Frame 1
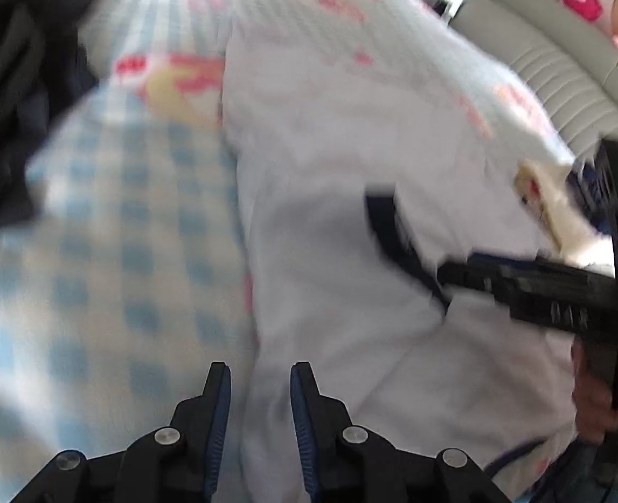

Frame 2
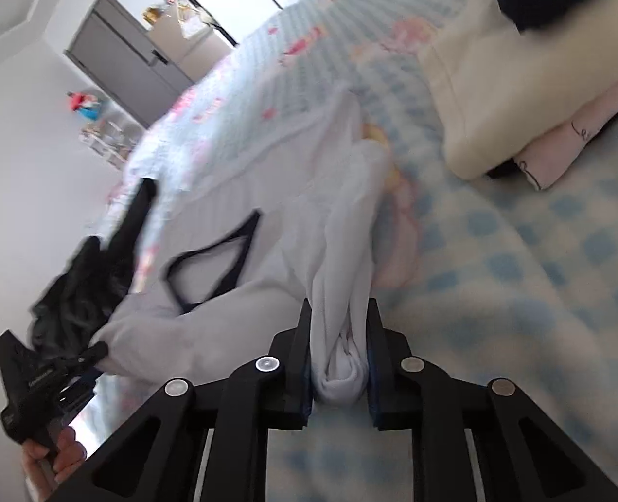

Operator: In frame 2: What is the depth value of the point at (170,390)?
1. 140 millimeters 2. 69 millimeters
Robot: 2. 69 millimeters
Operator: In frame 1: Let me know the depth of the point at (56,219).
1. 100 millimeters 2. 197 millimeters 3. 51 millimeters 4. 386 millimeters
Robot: 1. 100 millimeters
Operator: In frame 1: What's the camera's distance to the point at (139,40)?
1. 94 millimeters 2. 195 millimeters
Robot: 2. 195 millimeters
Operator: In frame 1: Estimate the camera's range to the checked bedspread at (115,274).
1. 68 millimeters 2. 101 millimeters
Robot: 2. 101 millimeters
